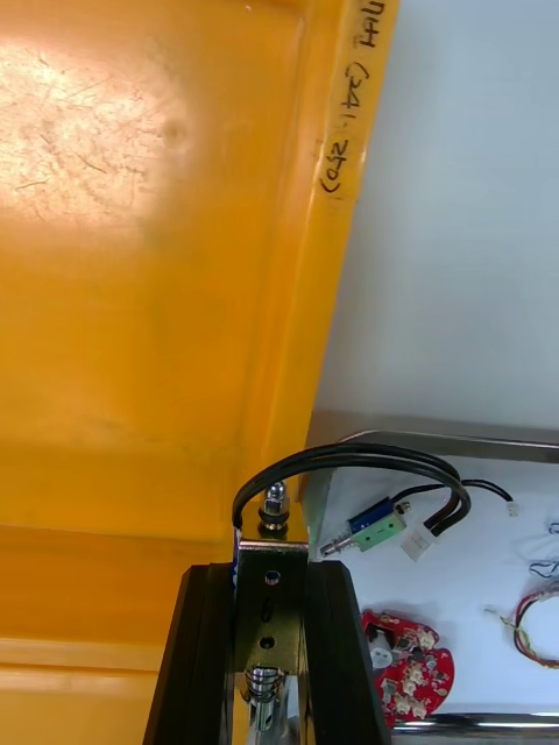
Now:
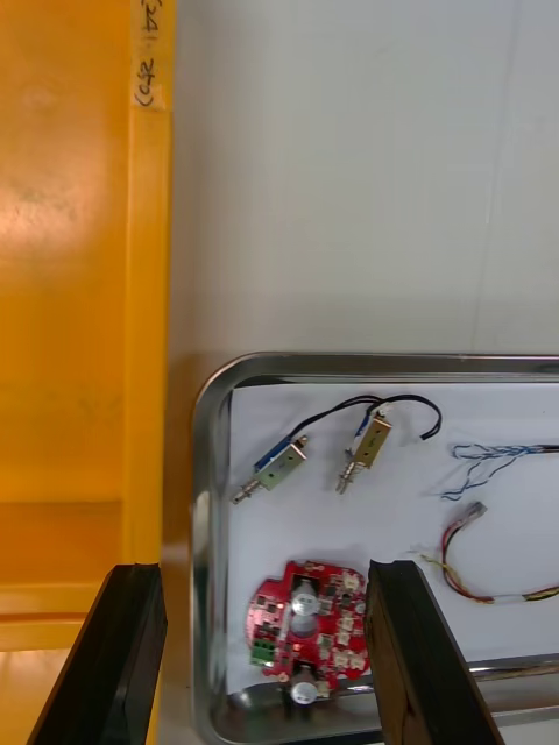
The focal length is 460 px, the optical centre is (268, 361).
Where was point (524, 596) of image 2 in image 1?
out of view
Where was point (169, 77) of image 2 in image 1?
[362, 162]
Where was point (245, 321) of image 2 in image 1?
[362, 383]
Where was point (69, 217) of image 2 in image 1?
[196, 263]
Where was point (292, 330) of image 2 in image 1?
[410, 395]
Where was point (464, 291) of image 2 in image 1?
out of view
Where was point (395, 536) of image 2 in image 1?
[474, 597]
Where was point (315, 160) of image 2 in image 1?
[467, 219]
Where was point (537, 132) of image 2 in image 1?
out of view
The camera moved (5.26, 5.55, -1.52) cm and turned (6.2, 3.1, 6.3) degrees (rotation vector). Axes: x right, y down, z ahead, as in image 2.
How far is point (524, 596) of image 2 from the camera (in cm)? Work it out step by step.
In image 1: out of view, so can't triangulate
Depth ≈ 32.7 cm
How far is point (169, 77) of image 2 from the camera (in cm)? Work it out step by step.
In image 1: (362, 162)
Lens distortion: small
Without the rotation = (362, 162) rotated by (-6.2, -3.1, -6.3) degrees = (315, 213)
Disparity in x = 315 − 169 = 146 px
Pixels from centre = 315 − 268 = 47 px
Depth = (focal length × move right − pixels from centre × move ahead) / disparity = (460 × 5.26 − 47 × (-1.52)) / 146 = (2419.6 − (-71.44)) / 146 = 2491.04 / 146 = 17.1 cm
